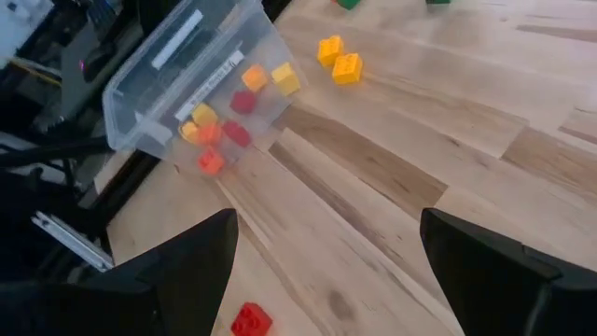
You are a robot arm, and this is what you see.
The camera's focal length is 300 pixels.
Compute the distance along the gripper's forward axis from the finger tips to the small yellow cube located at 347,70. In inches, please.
Along the gripper's pointing direction, the small yellow cube located at 347,70 lies ahead of the fingertips by 12.4in.
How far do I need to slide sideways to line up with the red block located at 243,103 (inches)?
The TCP must translate sideways to align with the red block located at 243,103, by 3.5in to the left.
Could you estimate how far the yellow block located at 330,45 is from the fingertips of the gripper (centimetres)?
The gap between the jaw tips and the yellow block located at 330,45 is about 37.4cm.
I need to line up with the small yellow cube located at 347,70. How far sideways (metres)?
The left/right gap between the gripper fingers and the small yellow cube located at 347,70 measures 0.045m to the right.
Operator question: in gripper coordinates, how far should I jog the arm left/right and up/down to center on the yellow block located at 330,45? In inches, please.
To line the gripper up with the yellow block located at 330,45 in its own frame, it should move 1.0in to the right and 2.7in up.
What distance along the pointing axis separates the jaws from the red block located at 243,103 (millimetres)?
Moving straight along its axis, the tool tip reaches the level of the red block located at 243,103 after 307mm.
